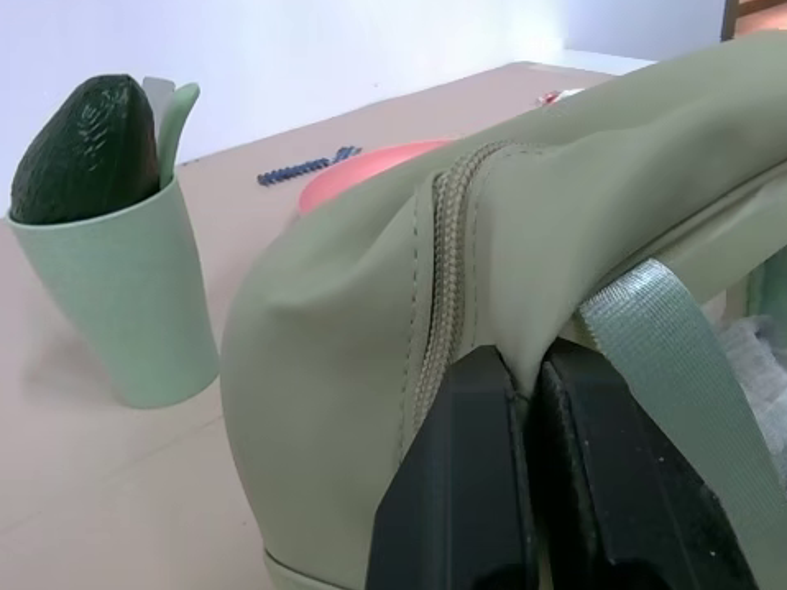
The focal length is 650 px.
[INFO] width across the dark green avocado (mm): 55
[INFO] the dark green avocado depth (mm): 264
